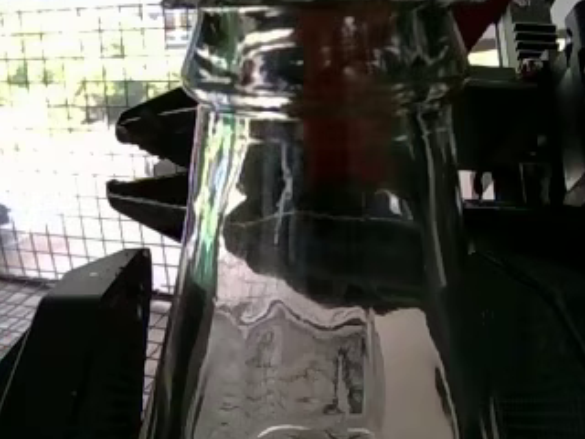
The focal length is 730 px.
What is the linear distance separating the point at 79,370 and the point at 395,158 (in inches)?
1.49

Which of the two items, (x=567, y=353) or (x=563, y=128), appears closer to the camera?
(x=567, y=353)

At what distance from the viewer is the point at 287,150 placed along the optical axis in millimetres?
74

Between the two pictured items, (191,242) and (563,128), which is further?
(563,128)

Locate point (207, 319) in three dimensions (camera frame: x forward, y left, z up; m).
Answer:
(0.078, 0.009, -0.011)

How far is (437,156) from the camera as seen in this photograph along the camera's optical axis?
7.9 cm

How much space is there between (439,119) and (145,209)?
0.060 m

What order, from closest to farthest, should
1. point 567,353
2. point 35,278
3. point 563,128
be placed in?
point 567,353, point 563,128, point 35,278

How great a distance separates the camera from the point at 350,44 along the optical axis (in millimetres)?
70

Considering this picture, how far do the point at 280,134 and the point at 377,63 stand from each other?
12mm

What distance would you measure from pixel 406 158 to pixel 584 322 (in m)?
0.024

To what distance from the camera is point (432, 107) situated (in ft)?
0.250

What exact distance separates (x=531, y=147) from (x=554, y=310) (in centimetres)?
6.0

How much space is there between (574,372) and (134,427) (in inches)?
1.88

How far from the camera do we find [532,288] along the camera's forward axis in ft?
0.278

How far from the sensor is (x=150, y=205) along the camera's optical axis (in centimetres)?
12.2

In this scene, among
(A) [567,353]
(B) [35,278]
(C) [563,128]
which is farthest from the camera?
(B) [35,278]

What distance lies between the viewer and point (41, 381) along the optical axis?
0.069 metres

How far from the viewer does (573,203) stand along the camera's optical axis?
0.123m

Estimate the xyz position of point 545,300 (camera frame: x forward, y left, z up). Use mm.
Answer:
(81, -27, -9)

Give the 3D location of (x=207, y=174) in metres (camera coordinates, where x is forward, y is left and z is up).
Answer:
(0.079, 0.009, 0.005)

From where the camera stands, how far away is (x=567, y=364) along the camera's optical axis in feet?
0.238
